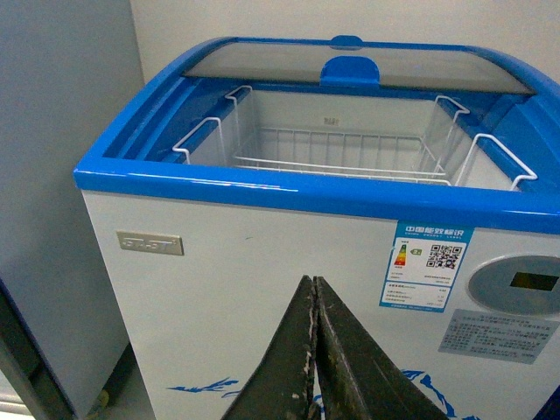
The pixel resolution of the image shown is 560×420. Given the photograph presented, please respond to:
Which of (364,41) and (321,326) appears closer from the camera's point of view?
(321,326)

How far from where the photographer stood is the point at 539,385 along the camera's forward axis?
386mm

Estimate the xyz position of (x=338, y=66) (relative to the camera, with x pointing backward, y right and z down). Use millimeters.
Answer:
(-463, 78, -197)

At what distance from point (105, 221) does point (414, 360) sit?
362 mm

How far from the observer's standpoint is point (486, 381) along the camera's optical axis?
15.47 inches

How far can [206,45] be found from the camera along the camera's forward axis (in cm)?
60.2

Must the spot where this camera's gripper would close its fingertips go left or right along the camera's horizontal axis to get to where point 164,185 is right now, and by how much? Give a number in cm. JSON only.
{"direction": "left", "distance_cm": 11.3}

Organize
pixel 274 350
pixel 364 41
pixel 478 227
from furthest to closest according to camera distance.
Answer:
1. pixel 364 41
2. pixel 478 227
3. pixel 274 350

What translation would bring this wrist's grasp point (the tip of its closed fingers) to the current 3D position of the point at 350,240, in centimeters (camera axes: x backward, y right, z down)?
(-21.4, 5.5, 0.1)

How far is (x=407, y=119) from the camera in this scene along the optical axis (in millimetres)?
756

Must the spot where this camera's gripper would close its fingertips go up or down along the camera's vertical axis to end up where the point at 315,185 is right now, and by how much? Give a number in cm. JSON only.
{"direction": "up", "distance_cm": 4.6}

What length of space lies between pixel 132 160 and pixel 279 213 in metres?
0.151

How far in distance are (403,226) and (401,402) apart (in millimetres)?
257

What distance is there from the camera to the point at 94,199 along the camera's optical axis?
0.338 metres

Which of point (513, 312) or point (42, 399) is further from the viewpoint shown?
point (42, 399)

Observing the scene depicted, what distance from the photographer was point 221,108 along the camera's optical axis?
1.959 feet

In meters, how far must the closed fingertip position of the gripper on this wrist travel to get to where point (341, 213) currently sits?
0.206

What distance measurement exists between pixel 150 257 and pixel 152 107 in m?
0.186

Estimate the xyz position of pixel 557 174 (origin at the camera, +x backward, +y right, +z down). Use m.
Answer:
(-0.348, 0.280, -0.041)

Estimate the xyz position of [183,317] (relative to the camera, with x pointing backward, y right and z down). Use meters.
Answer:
(-0.405, -0.112, 0.119)

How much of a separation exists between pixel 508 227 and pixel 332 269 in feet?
0.503

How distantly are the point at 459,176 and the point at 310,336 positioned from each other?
55.2cm

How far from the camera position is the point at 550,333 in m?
0.341

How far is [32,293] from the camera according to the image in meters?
0.575

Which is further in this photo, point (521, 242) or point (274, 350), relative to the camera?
point (521, 242)

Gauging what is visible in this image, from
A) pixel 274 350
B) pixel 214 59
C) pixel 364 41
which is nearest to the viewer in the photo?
pixel 274 350

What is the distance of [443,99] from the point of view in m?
0.692
